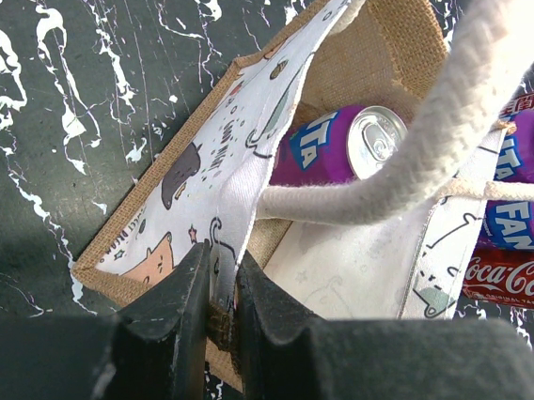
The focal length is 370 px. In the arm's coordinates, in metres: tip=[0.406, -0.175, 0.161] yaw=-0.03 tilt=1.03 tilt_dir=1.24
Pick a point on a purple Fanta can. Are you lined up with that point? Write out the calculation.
Purple Fanta can: at (338, 148)
Going straight down, the gripper lands at: (142, 248)
Offset right in the image ≈ 0.090 m
Offset up in the image ≈ 0.061 m
Image right, in the arm's axes = (cos(yaw), sin(yaw)) = (cos(-0.03), sin(-0.03)) = (1.000, -0.030)
Image up, in the arm's axes = (-sin(yaw), cos(yaw)) = (0.030, 1.000)
Move = offset right × image right + offset up × image up = 0.090 × (1.000, -0.030) + 0.061 × (0.030, 1.000) = (0.092, 0.058) m
Goal = tip + move = (0.406, -0.175) + (0.092, 0.058) = (0.498, -0.117) m
Length of the move = √(0.092² + 0.058²) = 0.109 m
Lined up (within 0.02 m)? 0.109 ≥ 0.02, so no
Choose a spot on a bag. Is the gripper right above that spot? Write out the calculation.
Bag: at (344, 53)
Going straight down, the gripper lands at: (142, 248)
Offset right in the image ≈ 0.103 m
Offset up in the image ≈ 0.127 m
Image right, in the arm's axes = (cos(yaw), sin(yaw)) = (cos(-0.03), sin(-0.03)) = (1.000, -0.030)
Image up, in the arm's axes = (-sin(yaw), cos(yaw)) = (0.030, 1.000)
Move = offset right × image right + offset up × image up = 0.103 × (1.000, -0.030) + 0.127 × (0.030, 1.000) = (0.107, 0.124) m
Goal = tip + move = (0.406, -0.175) + (0.107, 0.124) = (0.513, -0.051) m
Length of the move = √(0.107² + 0.124²) = 0.164 m
Lined up (within 0.02 m)? 0.164 ≥ 0.02, so no
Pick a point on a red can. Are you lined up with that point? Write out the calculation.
Red can: at (499, 276)
Going straight down, the gripper lands at: (142, 248)
Offset right in the image ≈ 0.345 m
Offset up in the image ≈ -0.030 m
Image right, in the arm's axes = (cos(yaw), sin(yaw)) = (cos(-0.03), sin(-0.03)) = (1.000, -0.030)
Image up, in the arm's axes = (-sin(yaw), cos(yaw)) = (0.030, 1.000)
Move = offset right × image right + offset up × image up = 0.345 × (1.000, -0.030) + (-0.030) × (0.030, 1.000) = (0.344, -0.040) m
Goal = tip + move = (0.406, -0.175) + (0.344, -0.040) = (0.750, -0.215) m
Length of the move = √(0.344² + (-0.040)²) = 0.346 m
Lined up (within 0.02 m)? 0.346 ≥ 0.02, so no
